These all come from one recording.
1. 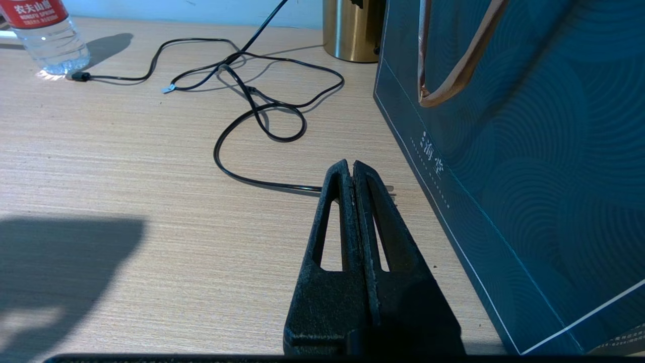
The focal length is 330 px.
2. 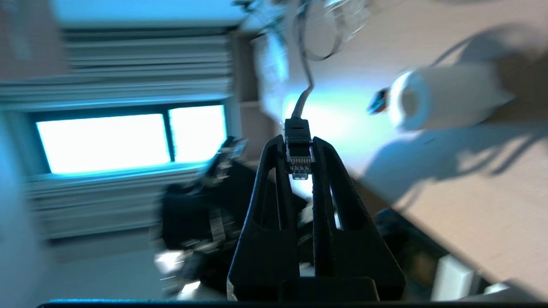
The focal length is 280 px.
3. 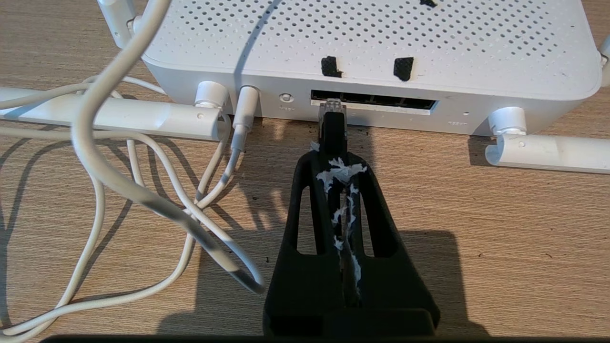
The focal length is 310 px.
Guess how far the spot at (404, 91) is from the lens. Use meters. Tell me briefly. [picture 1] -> Roughly 0.315 meters.
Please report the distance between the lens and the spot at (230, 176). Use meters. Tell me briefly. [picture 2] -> 0.282 meters from the camera.
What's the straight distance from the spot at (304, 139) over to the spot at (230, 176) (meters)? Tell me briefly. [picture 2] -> 0.170 meters or so.
